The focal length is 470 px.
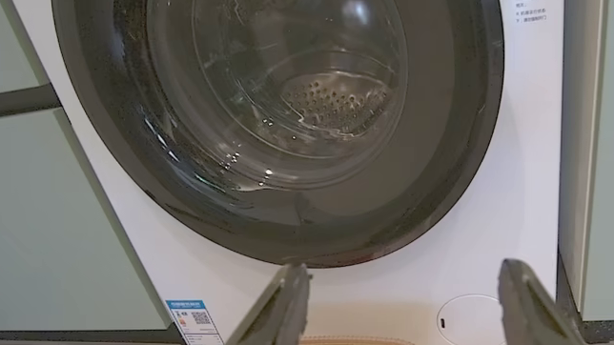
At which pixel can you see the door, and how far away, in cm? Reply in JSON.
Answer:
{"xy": [276, 58], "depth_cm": 55.8}

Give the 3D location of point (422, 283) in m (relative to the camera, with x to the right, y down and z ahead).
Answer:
(0.159, 0.156, 0.624)

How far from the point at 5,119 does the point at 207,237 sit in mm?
319

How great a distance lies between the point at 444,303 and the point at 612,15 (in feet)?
1.370

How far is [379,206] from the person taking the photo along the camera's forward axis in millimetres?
544

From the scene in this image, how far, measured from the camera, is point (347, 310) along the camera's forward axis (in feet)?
2.253

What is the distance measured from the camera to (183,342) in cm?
88.3

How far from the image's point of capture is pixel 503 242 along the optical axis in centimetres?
55.6

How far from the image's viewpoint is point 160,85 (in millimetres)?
606

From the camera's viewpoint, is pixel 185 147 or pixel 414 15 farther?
pixel 185 147

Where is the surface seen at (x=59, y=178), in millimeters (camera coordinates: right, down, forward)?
(-345, 11, 728)

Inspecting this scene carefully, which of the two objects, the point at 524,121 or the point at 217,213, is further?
the point at 217,213

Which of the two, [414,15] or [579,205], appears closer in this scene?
[414,15]

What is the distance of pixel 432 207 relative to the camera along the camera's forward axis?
0.508 m

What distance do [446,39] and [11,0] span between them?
0.505 meters

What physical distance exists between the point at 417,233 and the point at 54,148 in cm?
50.7

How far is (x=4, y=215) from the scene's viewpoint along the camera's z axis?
2.630 feet

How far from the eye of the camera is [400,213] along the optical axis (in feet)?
1.743
